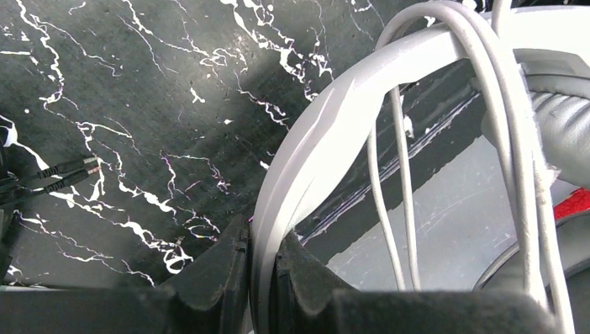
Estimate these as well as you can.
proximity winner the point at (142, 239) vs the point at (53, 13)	the point at (53, 13)
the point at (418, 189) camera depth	44 cm
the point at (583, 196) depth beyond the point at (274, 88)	24 cm
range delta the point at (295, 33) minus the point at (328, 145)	20 cm
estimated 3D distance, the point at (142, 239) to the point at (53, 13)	20 cm
